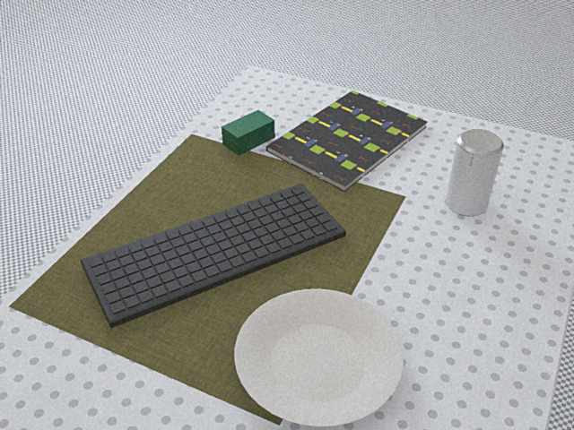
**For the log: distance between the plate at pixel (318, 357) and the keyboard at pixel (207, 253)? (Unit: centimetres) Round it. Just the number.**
23

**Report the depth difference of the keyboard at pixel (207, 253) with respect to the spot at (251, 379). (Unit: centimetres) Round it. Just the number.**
16

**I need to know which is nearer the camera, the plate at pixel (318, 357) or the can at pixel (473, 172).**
plate

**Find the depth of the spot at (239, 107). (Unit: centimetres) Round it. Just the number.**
125

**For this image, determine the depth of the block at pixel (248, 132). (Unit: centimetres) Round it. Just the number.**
112

